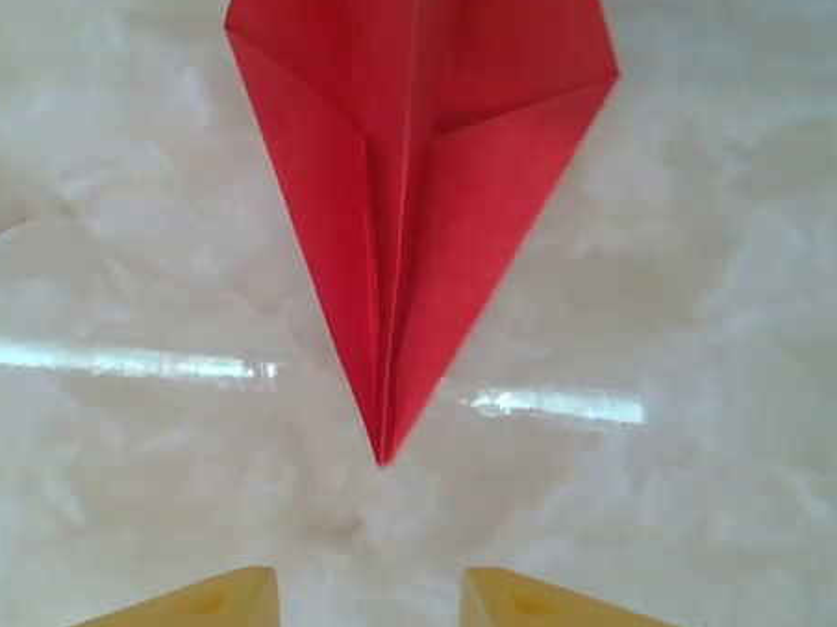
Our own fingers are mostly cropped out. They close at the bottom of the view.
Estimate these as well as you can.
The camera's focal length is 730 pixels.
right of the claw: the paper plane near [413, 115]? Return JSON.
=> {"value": true}
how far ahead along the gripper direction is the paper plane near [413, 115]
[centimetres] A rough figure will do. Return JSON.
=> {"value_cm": 13}
